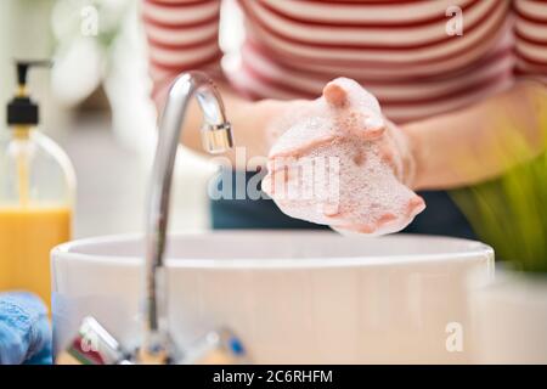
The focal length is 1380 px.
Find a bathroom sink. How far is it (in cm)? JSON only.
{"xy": [286, 293], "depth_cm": 109.6}
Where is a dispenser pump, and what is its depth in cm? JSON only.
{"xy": [22, 97], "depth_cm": 136.5}
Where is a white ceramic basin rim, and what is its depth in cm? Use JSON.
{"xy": [275, 249], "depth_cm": 138.9}
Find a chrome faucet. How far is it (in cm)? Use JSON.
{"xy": [157, 240], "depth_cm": 108.7}
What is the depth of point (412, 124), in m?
1.204
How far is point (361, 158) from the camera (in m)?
1.100
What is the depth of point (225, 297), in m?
1.097
